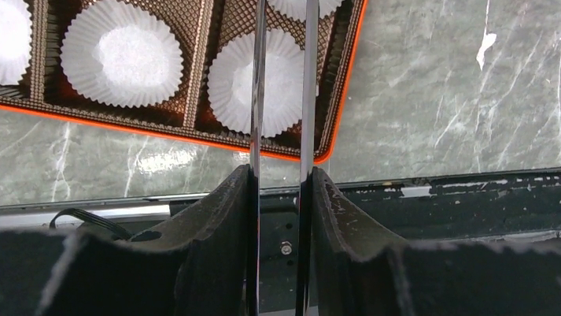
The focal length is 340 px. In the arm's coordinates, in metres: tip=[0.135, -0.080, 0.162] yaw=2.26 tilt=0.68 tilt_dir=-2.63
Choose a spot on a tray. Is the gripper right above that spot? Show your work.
Tray: pixel (204, 2)
Spot straight below the gripper: (267, 119)
Gap right in the picture ≈ -0.044 m
Gap up in the picture ≈ 0.084 m
Picture right, in the arm's axes = (cos(yaw), sin(yaw)) = (cos(2.26), sin(2.26)) = (-0.636, 0.772)
Picture up, in the arm's axes = (-sin(yaw), cos(yaw)) = (-0.772, -0.636)
Move = gap right × picture right + gap up × picture up = -0.044 × (-0.636, 0.772) + 0.084 × (-0.772, -0.636) = (-0.037, -0.087) m
Target = tip + move = (0.135, -0.080) + (-0.037, -0.087) = (0.098, -0.167) m
Length of the move = √((-0.037)² + (-0.087)²) = 0.095 m
Lined up (within 0.02 m)? 0.095 ≥ 0.02, so no
